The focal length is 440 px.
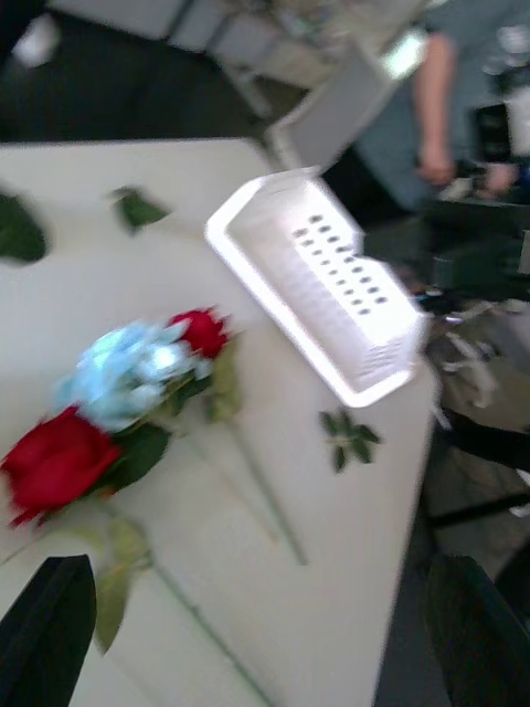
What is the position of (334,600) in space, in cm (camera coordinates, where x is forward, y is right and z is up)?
(48.4, 8.0, -27.8)

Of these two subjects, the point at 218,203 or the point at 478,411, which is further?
the point at 478,411

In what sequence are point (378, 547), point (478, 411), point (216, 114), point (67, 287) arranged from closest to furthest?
point (67, 287)
point (378, 547)
point (216, 114)
point (478, 411)

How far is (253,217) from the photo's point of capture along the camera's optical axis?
730 mm

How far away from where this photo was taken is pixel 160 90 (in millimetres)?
2470

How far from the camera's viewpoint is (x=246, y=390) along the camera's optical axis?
0.561 metres

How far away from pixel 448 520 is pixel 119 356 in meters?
2.089

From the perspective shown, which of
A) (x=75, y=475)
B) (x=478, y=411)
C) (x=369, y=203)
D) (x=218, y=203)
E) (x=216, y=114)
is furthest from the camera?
(x=478, y=411)

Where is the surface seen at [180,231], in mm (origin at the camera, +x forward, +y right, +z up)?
(637, -121, 180)

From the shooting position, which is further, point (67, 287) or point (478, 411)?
point (478, 411)

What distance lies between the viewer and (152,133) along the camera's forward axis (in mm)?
2184

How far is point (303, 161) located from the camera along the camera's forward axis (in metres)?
1.998

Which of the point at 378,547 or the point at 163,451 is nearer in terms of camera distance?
the point at 163,451

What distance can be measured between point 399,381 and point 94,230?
1.535 ft

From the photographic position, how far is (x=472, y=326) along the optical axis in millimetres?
3771

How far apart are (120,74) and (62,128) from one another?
76.2 cm

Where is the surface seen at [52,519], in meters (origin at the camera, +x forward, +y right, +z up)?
(0.334, -0.163, -0.129)

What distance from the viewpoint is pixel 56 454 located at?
0.991 feet

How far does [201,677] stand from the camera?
35.0 cm

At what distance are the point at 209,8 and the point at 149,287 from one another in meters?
3.113

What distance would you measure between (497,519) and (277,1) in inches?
123.77

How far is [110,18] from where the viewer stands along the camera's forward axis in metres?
2.342

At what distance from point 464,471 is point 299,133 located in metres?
2.179
